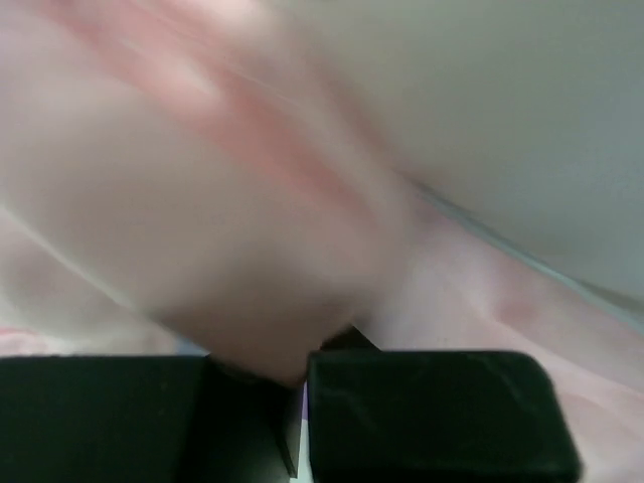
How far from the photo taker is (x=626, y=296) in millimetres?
143

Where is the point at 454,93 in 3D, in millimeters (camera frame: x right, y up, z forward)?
(46, 54, 137)

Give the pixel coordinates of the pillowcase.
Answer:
(202, 231)

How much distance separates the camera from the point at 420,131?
0.15 metres

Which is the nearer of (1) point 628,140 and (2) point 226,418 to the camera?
(2) point 226,418

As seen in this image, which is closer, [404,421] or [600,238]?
[404,421]

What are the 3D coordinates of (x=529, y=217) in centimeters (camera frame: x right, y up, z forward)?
(7.5, 1.1, 14.3)

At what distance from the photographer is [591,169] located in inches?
5.18

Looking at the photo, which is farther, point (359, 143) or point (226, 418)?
point (359, 143)

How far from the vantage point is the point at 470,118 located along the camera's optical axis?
0.14 meters

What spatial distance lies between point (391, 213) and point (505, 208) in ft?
0.14

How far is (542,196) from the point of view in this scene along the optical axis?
0.457 feet

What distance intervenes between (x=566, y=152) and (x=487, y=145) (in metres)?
0.03

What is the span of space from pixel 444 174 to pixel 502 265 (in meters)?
0.04

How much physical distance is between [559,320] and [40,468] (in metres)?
0.17

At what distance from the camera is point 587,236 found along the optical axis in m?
0.14

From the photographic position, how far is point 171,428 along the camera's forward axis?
31 millimetres

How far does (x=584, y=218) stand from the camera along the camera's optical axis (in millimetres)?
138
